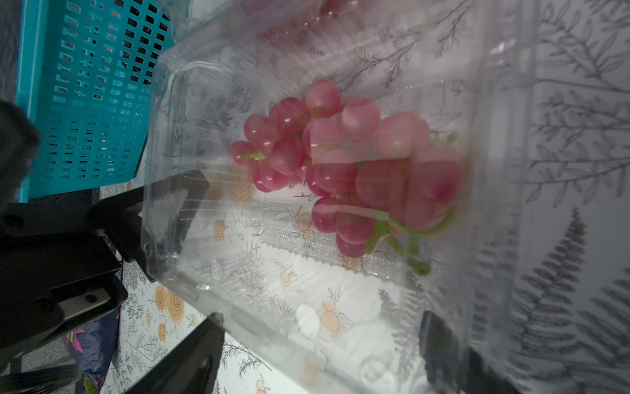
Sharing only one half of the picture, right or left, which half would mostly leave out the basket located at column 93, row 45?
Right
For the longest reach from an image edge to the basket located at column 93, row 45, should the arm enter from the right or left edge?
Right
